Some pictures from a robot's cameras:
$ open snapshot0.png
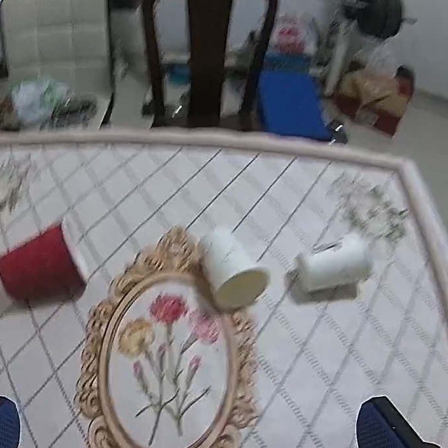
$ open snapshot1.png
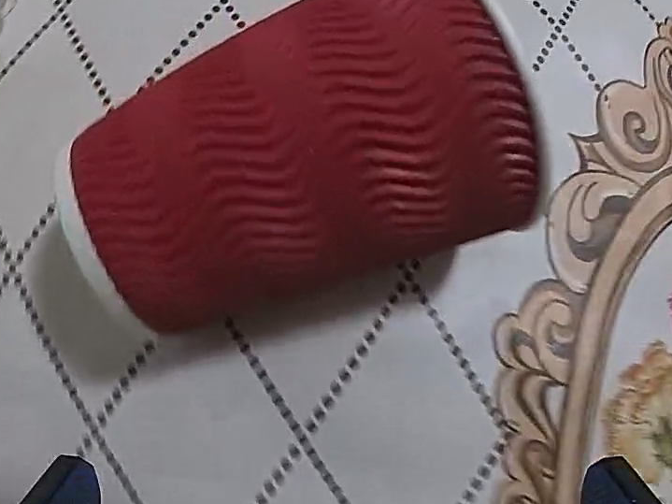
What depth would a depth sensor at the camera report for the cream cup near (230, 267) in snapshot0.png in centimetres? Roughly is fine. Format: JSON {"result_cm": 48}
